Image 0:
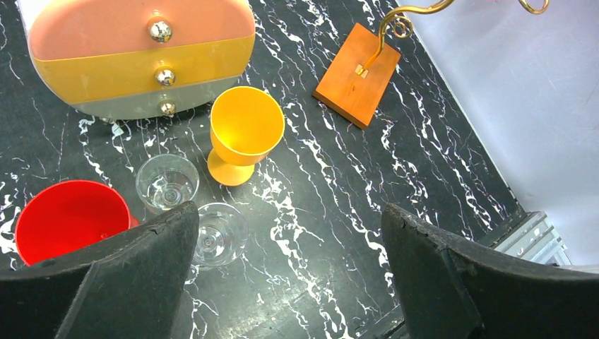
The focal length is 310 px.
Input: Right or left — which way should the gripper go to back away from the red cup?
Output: right
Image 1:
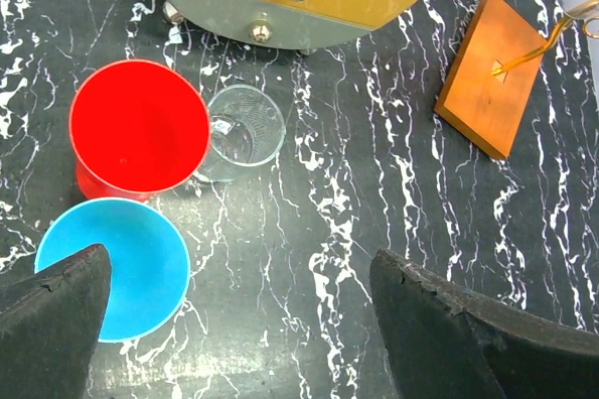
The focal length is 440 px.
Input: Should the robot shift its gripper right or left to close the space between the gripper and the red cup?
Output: left
